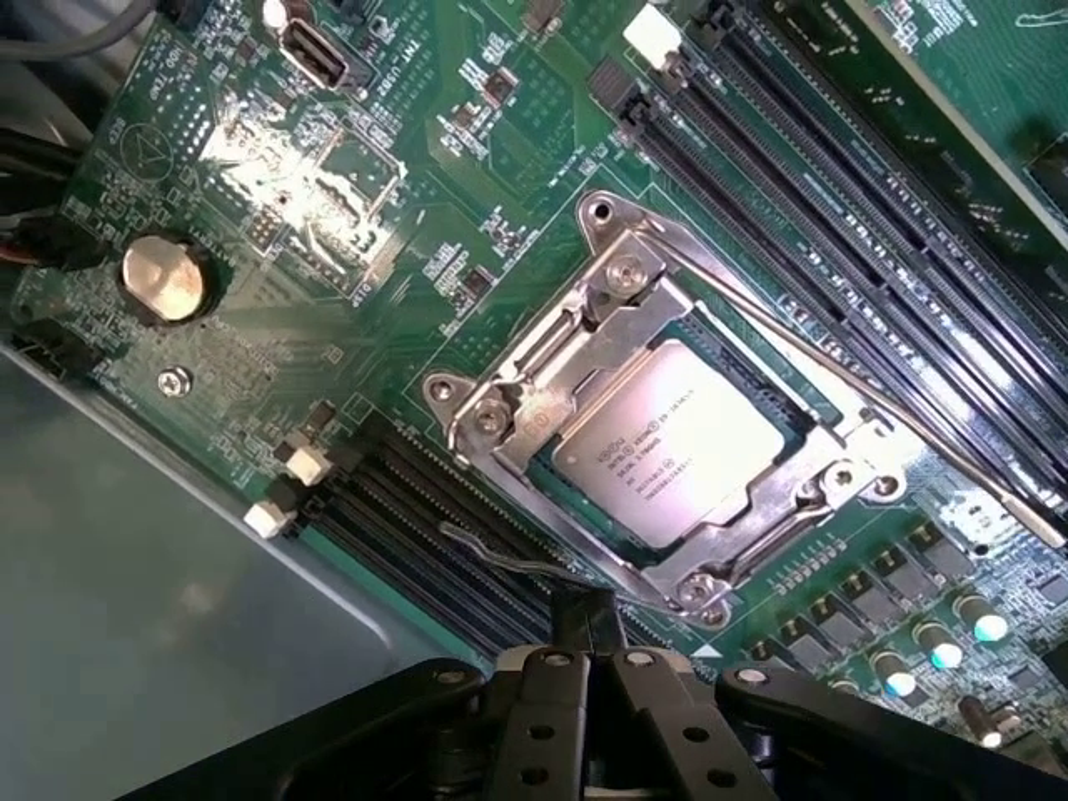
Q1. From the camera's view, the space between the coin cell battery at (x=167, y=274) and the cpu at (x=668, y=459) lies on which side of the coin cell battery at (x=167, y=274), left or right?
A1. Right.

Q2. Panning which way, right or left, would be sensible if you want the coin cell battery at (x=167, y=274) centred in the shot?
A2. Left.

